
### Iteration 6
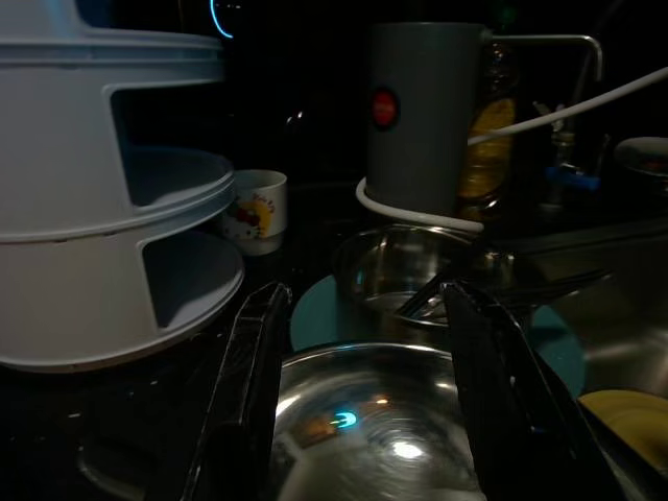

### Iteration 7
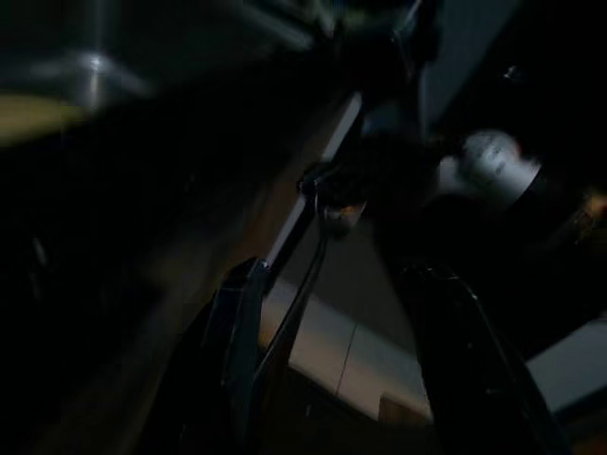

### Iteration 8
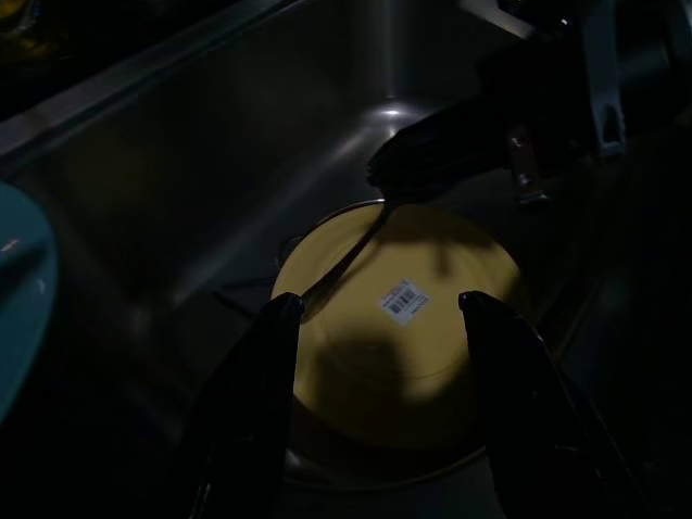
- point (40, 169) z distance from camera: 320 millimetres
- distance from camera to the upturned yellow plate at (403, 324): 340 millimetres
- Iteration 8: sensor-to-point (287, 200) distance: 527 millimetres
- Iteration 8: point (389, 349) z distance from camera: 330 millimetres
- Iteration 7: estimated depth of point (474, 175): 286 millimetres
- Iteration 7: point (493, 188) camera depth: 284 millimetres
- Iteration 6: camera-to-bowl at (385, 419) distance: 235 millimetres
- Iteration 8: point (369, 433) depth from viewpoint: 298 millimetres
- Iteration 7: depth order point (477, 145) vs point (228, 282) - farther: point (477, 145)
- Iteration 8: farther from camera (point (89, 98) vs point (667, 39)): point (89, 98)
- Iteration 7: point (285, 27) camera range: 599 millimetres
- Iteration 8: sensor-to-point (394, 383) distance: 315 millimetres
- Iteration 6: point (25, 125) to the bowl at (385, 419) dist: 270 millimetres
